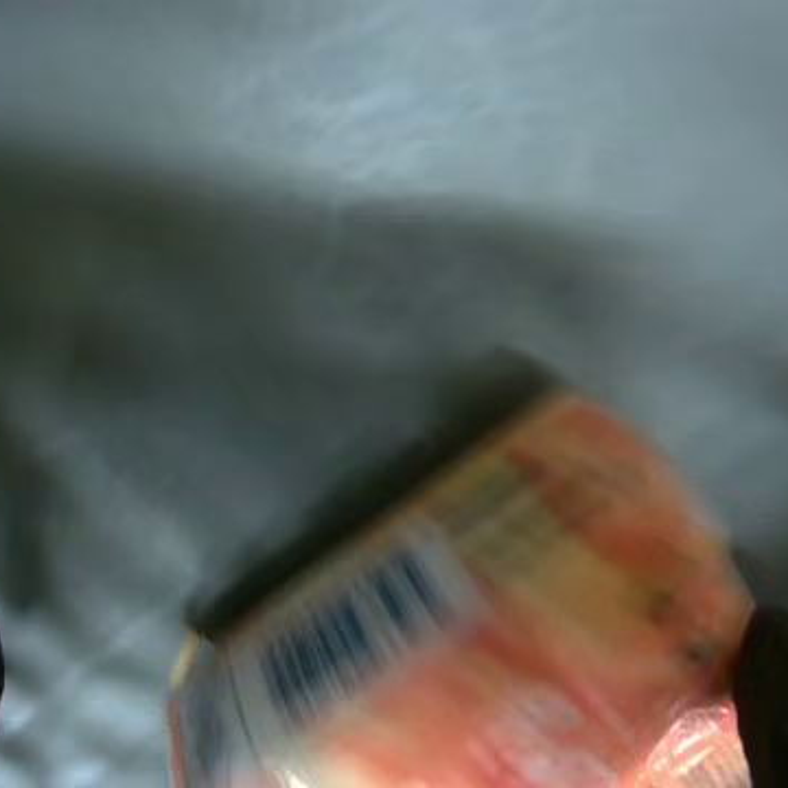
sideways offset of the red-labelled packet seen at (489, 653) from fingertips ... right by 1.7 cm
